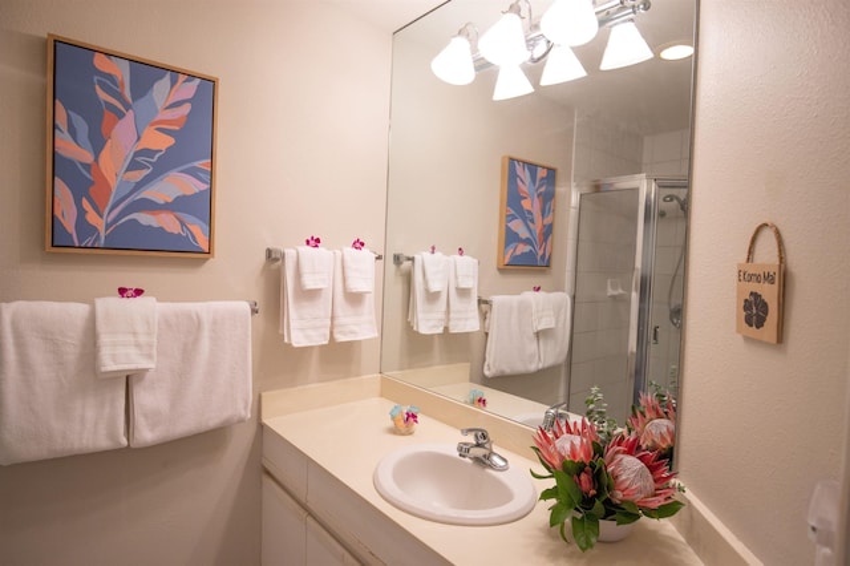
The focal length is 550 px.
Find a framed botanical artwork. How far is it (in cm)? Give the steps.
Position in the image: (128, 154)
Opposite edges: (93, 45), (157, 253)
Size in the image = sqrt((157 - 93)^2 + (253 - 45)^2) = 218 px
Physical size: about 61.3 cm
Depth = focal length * physical size / size in the image = 550 * 61.3 / 218 = 154.7 cm
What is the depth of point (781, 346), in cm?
94.4
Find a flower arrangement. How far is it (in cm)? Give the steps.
Position in the image: (610, 467)
Opposite edges: (549, 517), (675, 416)
Size in the image = sqrt((675 - 549)^2 + (517 - 416)^2) = 161 px
Physical size: about 34.7 cm
Depth = focal length * physical size / size in the image = 550 * 34.7 / 161 = 118.5 cm
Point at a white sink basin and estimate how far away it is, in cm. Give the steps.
Position in the image: (453, 486)
Opposite edges: (375, 472), (535, 501)
Size in the image = sqrt((535 - 375)^2 + (501 - 472)^2) = 163 px
Physical size: about 46.7 cm
Depth = focal length * physical size / size in the image = 550 * 46.7 / 163 = 157.6 cm
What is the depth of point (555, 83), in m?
1.647
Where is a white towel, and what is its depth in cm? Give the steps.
Position in the image: (194, 372)
Opposite edges: (149, 445), (238, 300)
Size in the image = sqrt((238 - 149)^2 + (445 - 300)^2) = 170 px
Physical size: about 49.7 cm
Depth = focal length * physical size / size in the image = 550 * 49.7 / 170 = 160.8 cm
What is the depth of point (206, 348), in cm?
162.7
